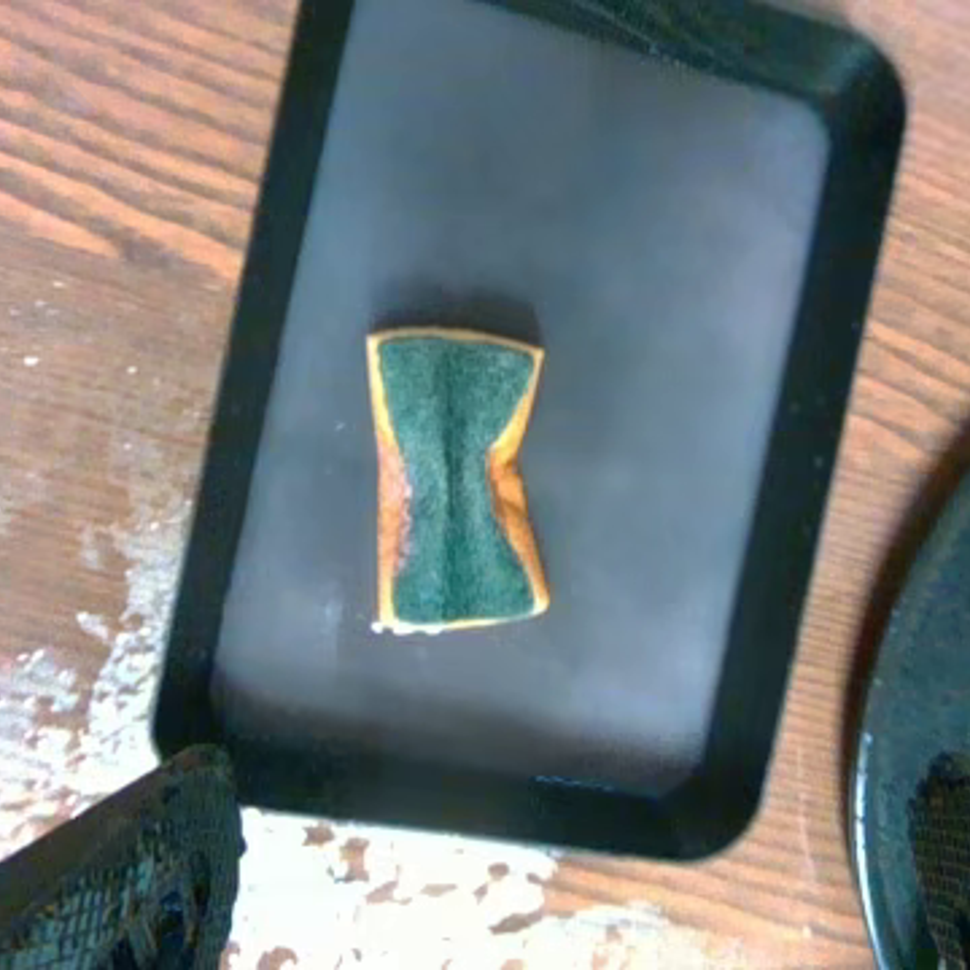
Operator: Relative to the gripper, how far over to the left or right is the sponge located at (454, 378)?
A. 38 mm to the right B. 38 mm to the left
Robot: B. 38 mm to the left
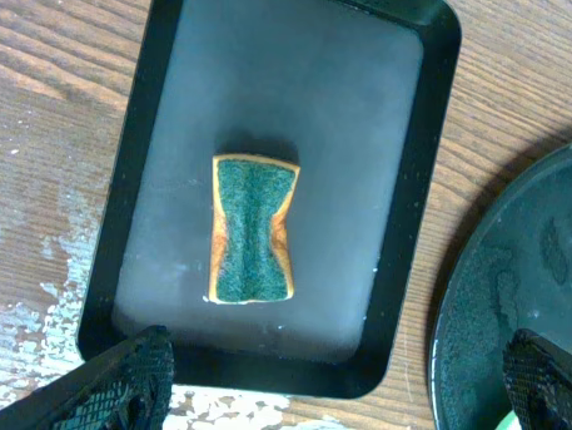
Operator: Relative to the gripper, how far over to the left or right is the sponge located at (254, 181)?
A. 52 mm to the right B. 52 mm to the left
Robot: B. 52 mm to the left
